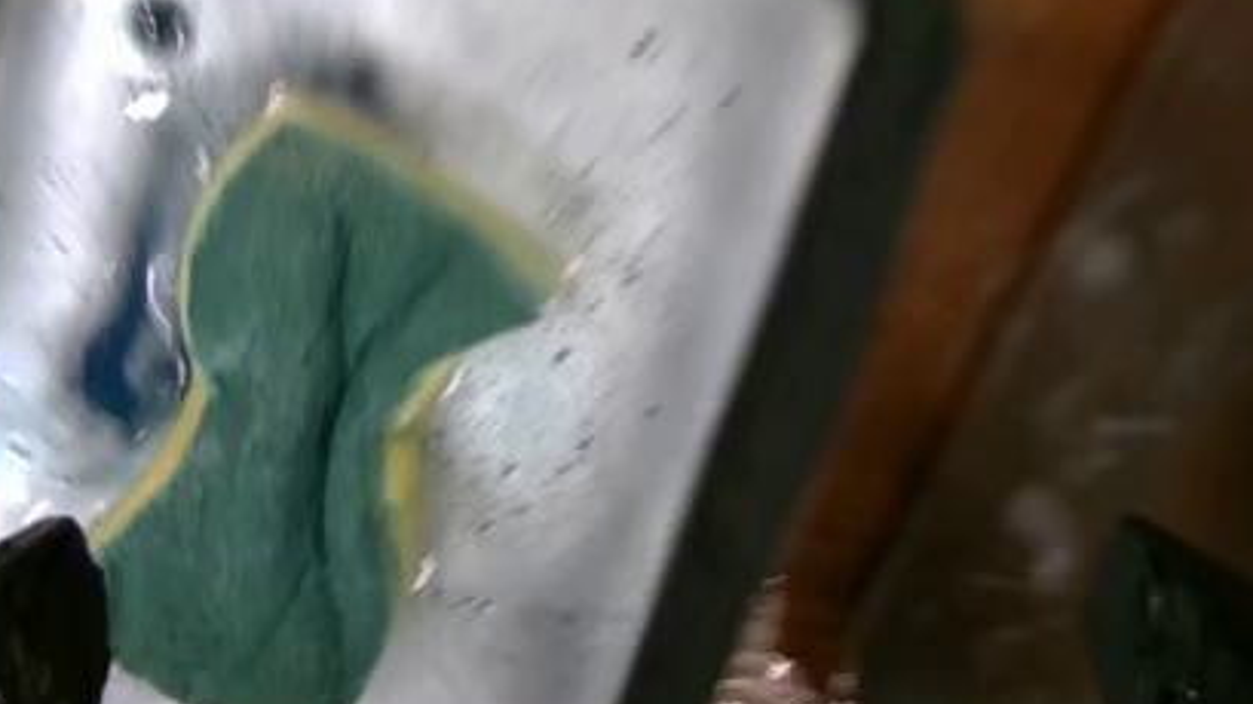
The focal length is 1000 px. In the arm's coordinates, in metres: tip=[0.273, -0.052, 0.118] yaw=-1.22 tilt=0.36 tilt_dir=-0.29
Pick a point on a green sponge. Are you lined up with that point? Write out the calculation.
Green sponge: at (353, 267)
Spot straight below the gripper: (470, 300)
Gap right in the picture ~ -0.023 m
Gap up in the picture ~ 0.008 m
Picture right, in the arm's axes = (cos(yaw), sin(yaw)) = (cos(-1.22), sin(-1.22)) = (0.344, -0.939)
Picture up, in the arm's axes = (-sin(yaw), cos(yaw)) = (0.939, 0.344)
Move = gap right * picture right + gap up * picture up = -0.023 * (0.344, -0.939) + 0.008 * (0.939, 0.344) = (0.000, 0.024) m
Goal = tip + move = (0.273, -0.052) + (0.000, 0.024) = (0.273, -0.028) m
Length of the move = sqrt(0.000**2 + 0.024**2) = 0.024 m
Lined up (within 0.02 m)? 0.024 >= 0.02, so no
